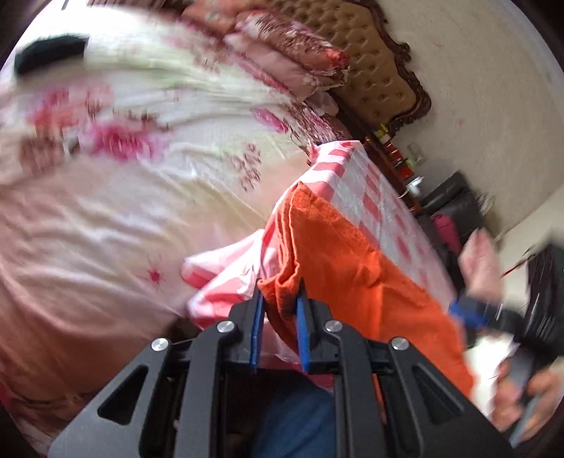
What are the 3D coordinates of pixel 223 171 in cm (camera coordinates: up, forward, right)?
(11.1, 37.7, -10.6)

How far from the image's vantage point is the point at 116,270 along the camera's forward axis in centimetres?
18.6

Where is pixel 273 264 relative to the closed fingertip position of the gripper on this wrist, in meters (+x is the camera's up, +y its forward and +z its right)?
(0.012, 0.021, -0.006)

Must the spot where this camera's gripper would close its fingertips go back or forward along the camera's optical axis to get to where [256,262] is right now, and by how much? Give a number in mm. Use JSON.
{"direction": "forward", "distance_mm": 32}

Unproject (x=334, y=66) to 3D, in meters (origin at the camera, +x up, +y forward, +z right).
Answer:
(0.846, 0.850, 0.271)

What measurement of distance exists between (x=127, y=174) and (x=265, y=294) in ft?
0.899

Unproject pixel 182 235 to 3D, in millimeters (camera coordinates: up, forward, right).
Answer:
(-5, 269, -132)

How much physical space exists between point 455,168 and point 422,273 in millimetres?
1433

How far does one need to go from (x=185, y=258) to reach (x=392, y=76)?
165.1 centimetres

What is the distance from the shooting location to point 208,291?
7.39 inches

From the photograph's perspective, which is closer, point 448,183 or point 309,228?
point 309,228

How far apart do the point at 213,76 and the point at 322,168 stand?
531 mm

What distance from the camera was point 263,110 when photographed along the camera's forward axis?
621 mm

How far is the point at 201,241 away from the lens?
28.8cm

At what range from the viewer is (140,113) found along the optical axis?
0.301 m

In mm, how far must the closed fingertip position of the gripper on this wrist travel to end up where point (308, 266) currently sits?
42

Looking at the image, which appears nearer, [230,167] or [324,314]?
[324,314]

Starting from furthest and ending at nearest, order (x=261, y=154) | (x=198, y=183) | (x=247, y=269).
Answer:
(x=261, y=154), (x=198, y=183), (x=247, y=269)

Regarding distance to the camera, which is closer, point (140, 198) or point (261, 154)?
point (140, 198)

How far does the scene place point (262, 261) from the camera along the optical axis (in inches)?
6.22

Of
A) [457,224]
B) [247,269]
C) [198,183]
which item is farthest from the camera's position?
[457,224]

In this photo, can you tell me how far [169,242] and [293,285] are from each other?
20.7 centimetres

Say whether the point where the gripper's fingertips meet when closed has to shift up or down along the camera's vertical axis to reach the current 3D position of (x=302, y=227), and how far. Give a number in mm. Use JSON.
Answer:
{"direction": "up", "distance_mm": 39}

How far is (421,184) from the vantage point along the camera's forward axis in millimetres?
1434

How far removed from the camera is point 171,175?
0.296 meters

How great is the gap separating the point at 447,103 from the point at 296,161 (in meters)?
1.470

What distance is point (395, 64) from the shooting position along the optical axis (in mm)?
1019
